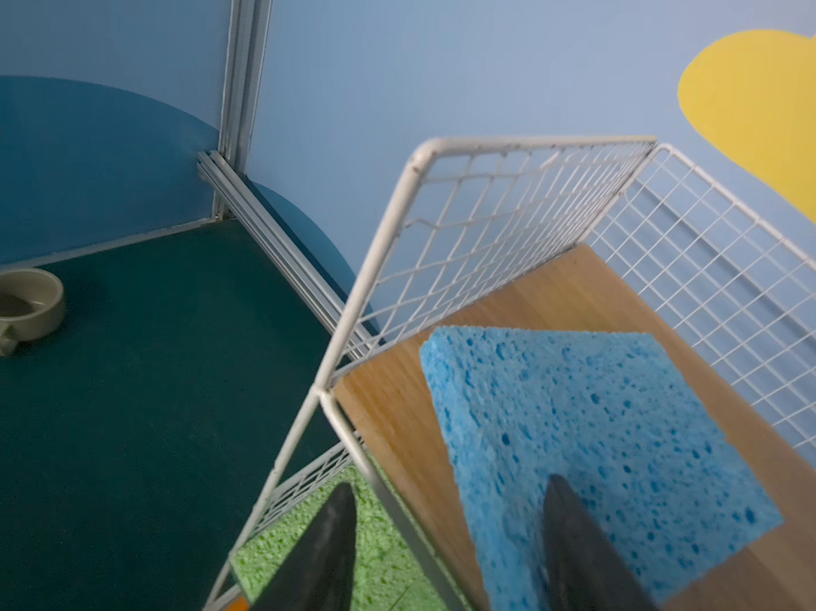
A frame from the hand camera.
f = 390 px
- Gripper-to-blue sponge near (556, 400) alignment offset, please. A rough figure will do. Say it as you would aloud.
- three centimetres right, then one centimetre up
